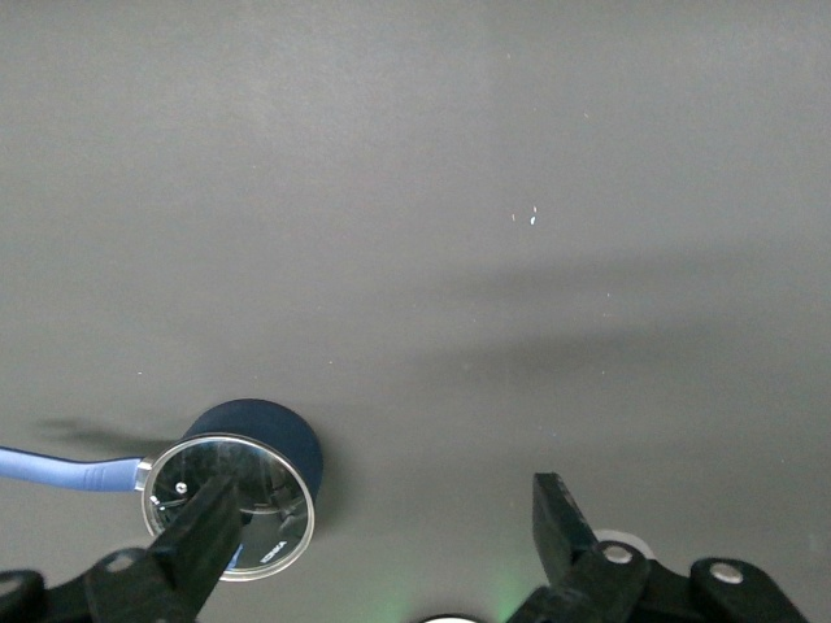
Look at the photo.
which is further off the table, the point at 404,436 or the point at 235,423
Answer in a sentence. It's the point at 235,423.
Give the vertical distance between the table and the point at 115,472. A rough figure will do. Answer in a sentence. It's 7 centimetres up.
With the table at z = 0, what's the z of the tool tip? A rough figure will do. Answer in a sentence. I'd estimate 36 centimetres.
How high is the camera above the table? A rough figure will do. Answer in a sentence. The camera is at 50 centimetres.
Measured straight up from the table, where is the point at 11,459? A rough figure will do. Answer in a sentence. It's 10 centimetres up.
